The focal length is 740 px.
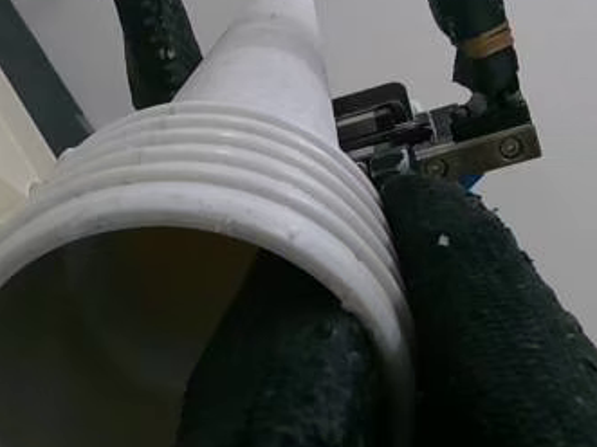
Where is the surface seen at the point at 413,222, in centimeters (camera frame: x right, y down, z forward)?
(1.2, 0.0, 7.5)

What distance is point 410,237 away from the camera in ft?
0.242

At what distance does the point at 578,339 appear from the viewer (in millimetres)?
61

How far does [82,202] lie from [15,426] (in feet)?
0.094

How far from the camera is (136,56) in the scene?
19.0 centimetres

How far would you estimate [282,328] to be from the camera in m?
0.060

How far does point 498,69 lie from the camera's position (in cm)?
18.8

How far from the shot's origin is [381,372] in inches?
2.53

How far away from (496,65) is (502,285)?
13.5 centimetres

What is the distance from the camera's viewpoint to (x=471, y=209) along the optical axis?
2.98 inches

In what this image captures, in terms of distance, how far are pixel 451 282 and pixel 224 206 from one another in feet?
0.071

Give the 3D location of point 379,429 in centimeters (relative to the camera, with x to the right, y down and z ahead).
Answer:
(0.7, 1.7, 6.3)

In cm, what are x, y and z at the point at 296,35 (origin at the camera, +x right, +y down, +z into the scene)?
(0.0, -4.7, 18.1)

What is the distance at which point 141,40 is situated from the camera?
7.37 inches

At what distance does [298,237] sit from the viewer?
0.062 m
